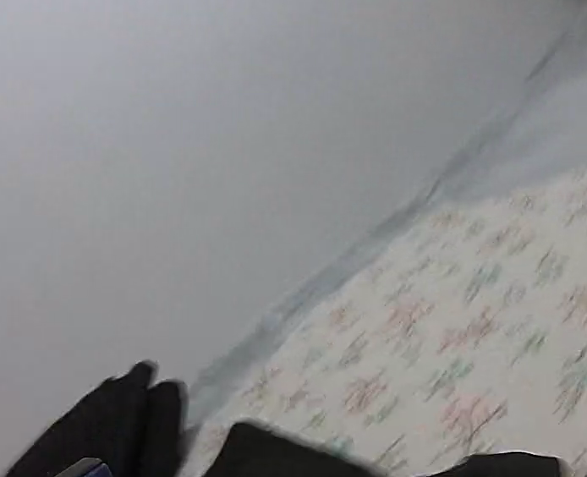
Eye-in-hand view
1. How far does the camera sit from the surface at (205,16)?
The surface at (205,16) lies at roughly 154.7 cm from the camera.
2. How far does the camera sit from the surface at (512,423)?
The surface at (512,423) lies at roughly 33.0 cm from the camera.
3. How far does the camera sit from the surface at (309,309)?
The surface at (309,309) lies at roughly 84.4 cm from the camera.
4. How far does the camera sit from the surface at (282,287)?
The surface at (282,287) lies at roughly 152.7 cm from the camera.
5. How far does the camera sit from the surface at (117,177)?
The surface at (117,177) lies at roughly 142.3 cm from the camera.
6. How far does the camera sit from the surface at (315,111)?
The surface at (315,111) lies at roughly 161.9 cm from the camera.
